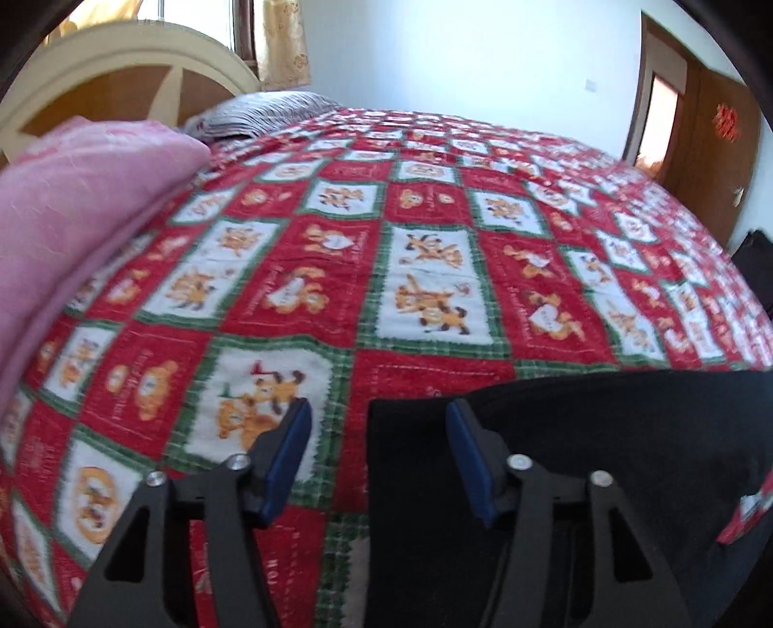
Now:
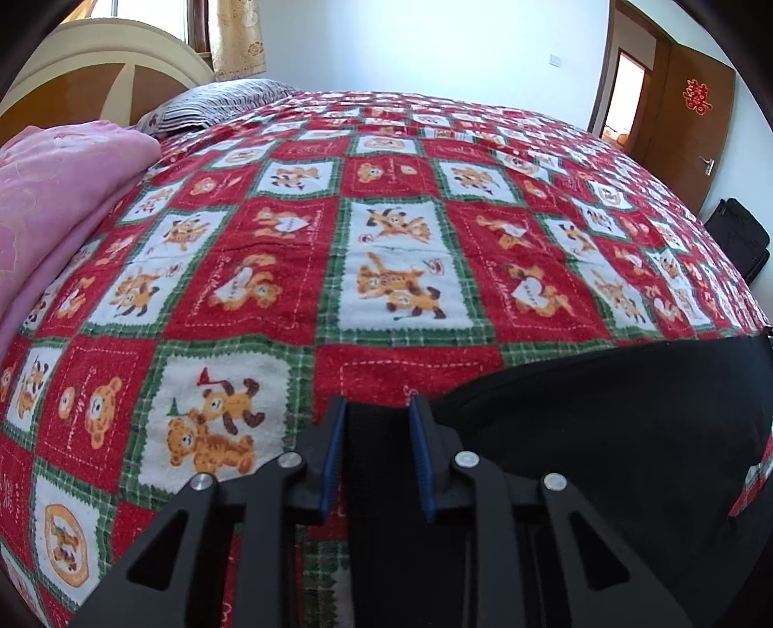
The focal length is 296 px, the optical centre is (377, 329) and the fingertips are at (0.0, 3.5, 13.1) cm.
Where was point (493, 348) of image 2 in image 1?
[508, 362]
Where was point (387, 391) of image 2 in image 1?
[413, 390]
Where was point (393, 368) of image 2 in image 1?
[420, 372]
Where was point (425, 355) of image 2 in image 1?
[449, 364]
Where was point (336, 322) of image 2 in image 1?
[375, 331]
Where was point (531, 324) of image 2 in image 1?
[544, 345]
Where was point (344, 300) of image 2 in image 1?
[383, 313]
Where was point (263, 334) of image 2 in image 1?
[311, 335]
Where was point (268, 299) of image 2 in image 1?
[317, 306]
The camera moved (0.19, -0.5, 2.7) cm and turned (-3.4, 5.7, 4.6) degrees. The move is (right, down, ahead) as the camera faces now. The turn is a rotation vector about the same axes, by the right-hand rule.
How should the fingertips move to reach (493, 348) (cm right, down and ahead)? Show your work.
Match in image 1: (508, 362)
Lens distortion: too large to triangulate
Estimated depth ≈ 14.9 cm
Right of the camera ≈ 6.2 cm
Down from the camera ≈ 1.0 cm
Offset = (right, down, depth) - fingertips = (6.2, 1.0, 14.9) - (0.0, 3.5, 13.1) = (6.2, -2.5, 1.8) cm
Is that point where the fingertips would close? no
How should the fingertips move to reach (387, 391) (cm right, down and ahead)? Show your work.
Match in image 1: (413, 390)
Lens distortion: small
With the camera's turn undone = (413, 390) rotated by (3.4, -5.7, -4.6) degrees = (387, 370)
Disparity in y = 370 - 391 = -21 px
Pixels from centre = 370 - 329 = 41 px
Depth = (focal length * move down - pixels from centre * move ahead) / disparity = (296 * (-0.5) - 41 * 2.7) / (-21) = (-148 - 110.7) / (-21) = -258.7 / (-21) = 12.3 cm
Right of the camera = (x - centre x) * depth / focal length = (387 - 377) * 12.3 / 296 = 0.4 cm
Down from the camera = (y - centre y) * depth / focal length = (391 - 329) * 12.3 / 296 = 2.6 cm
Offset = (right, down, depth) - fingertips = (0.4, 2.6, 12.3) - (0.0, 3.5, 13.1) = (0.4, -0.9, -0.8) cm
Is that point where the fingertips would close? maybe
